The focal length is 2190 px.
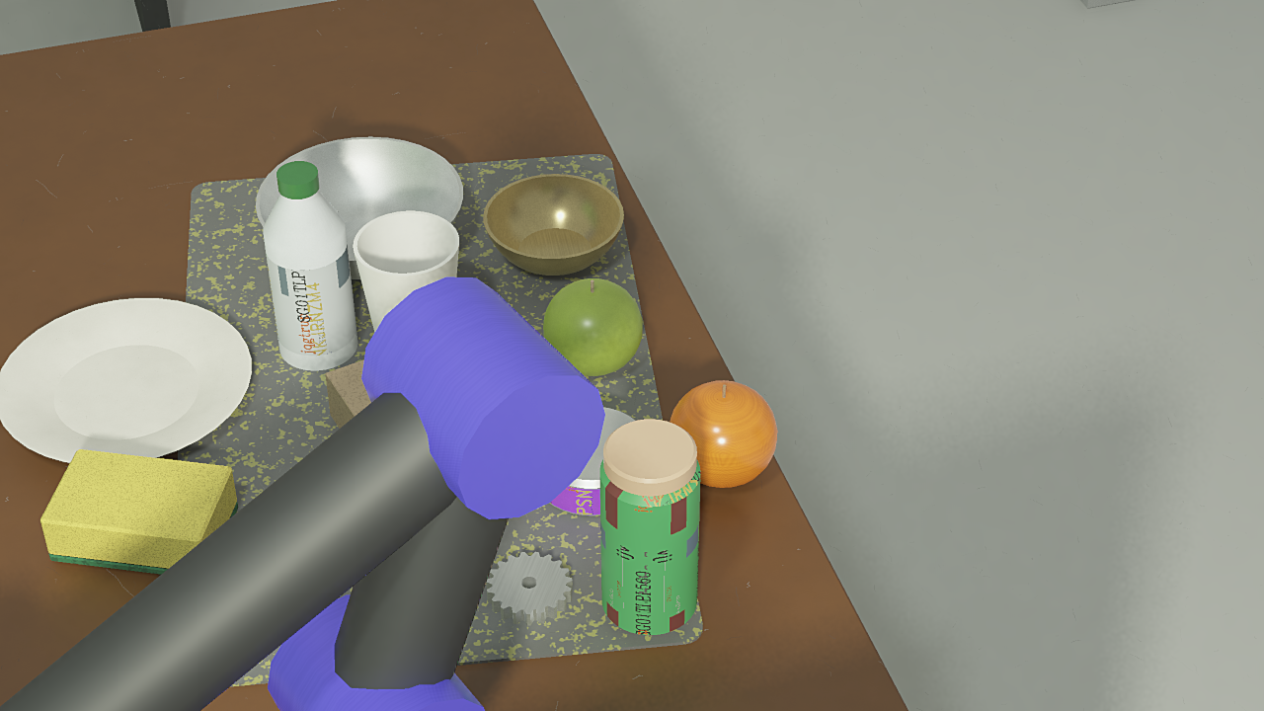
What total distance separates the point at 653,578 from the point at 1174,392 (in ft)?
4.929

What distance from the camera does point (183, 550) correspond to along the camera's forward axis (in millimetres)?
1490

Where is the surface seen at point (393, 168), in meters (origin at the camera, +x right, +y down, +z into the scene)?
(-0.198, -0.155, 1.818)

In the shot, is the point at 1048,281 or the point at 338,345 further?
the point at 1048,281

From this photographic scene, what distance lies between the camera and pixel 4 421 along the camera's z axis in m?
1.604

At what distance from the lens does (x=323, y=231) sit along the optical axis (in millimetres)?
1601

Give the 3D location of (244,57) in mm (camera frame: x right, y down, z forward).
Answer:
(-355, -273, 2007)

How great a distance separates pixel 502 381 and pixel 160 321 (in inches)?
27.79

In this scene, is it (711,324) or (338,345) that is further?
(711,324)

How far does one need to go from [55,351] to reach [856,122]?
1.757 m

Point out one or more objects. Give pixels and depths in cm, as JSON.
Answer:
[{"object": "bowl", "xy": [553, 222], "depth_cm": 180.1}, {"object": "bottle", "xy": [309, 273], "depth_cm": 161.1}]

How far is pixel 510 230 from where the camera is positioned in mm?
1783

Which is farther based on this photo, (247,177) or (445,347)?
(247,177)

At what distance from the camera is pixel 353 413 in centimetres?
157.3

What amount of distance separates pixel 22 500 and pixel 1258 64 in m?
2.308

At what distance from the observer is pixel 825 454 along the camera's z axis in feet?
8.791

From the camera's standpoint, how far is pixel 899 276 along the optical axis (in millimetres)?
2944

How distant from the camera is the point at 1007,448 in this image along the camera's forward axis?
2.687m
